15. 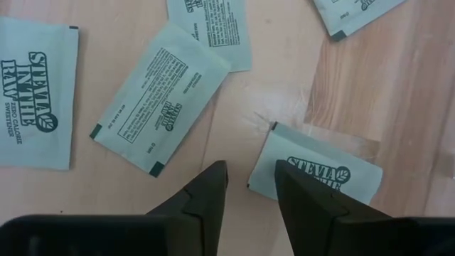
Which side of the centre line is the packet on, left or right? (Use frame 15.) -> Left
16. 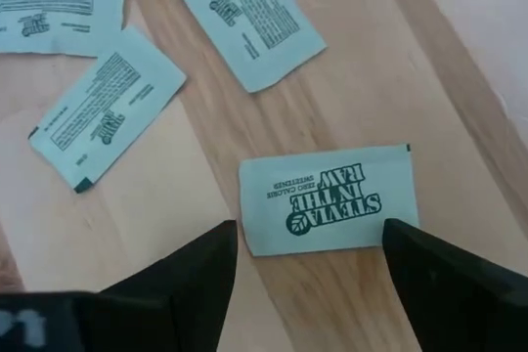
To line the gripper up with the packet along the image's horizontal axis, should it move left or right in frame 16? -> Left
